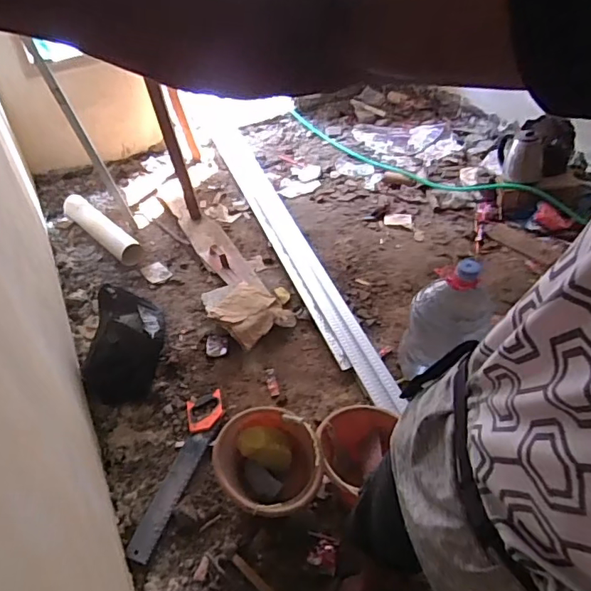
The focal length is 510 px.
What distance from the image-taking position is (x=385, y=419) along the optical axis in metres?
1.43

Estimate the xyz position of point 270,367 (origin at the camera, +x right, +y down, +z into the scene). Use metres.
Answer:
(-0.094, 0.262, 1.833)

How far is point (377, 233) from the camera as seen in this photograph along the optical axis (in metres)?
2.35

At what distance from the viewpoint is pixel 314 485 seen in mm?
1286

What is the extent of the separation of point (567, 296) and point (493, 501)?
0.689 feet

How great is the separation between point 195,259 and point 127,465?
1026 millimetres

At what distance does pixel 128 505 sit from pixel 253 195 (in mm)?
1522

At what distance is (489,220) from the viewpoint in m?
2.35

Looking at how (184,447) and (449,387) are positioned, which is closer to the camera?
(449,387)

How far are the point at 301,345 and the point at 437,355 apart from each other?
507mm

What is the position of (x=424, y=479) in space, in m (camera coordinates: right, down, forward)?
(0.133, 0.194, 0.542)

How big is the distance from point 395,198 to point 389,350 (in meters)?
1.00

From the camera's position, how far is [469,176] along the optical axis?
2478mm

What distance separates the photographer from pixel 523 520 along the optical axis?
404mm

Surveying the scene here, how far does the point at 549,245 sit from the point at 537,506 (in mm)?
2031

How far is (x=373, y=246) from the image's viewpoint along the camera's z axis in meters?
2.27

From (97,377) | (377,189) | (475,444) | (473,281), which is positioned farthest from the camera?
(377,189)

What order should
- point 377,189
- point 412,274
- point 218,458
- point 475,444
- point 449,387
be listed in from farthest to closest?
point 377,189
point 412,274
point 218,458
point 449,387
point 475,444

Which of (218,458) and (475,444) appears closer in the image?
(475,444)

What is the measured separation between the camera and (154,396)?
171.1 cm

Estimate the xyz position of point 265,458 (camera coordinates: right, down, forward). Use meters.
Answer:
(-0.085, 0.450, 1.385)

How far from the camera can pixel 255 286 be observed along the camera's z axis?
6.588ft

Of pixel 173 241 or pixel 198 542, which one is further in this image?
pixel 173 241
